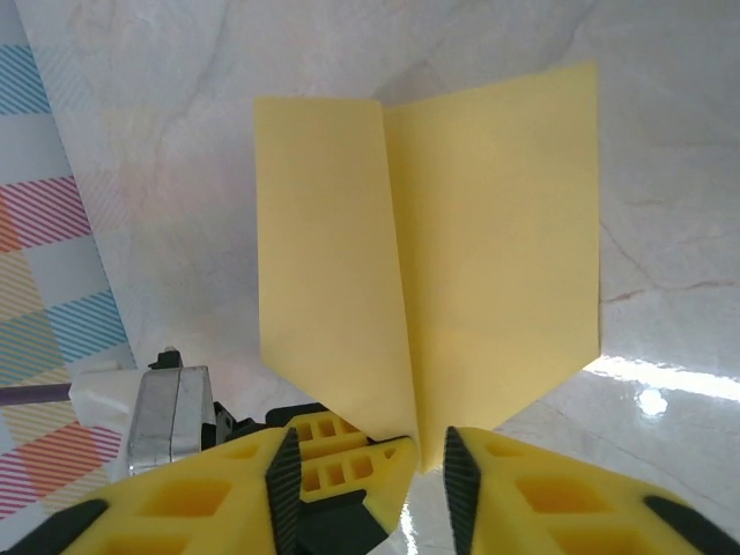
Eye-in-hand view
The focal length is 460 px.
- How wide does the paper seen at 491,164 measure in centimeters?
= 11.7
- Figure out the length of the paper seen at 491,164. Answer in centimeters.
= 17.0
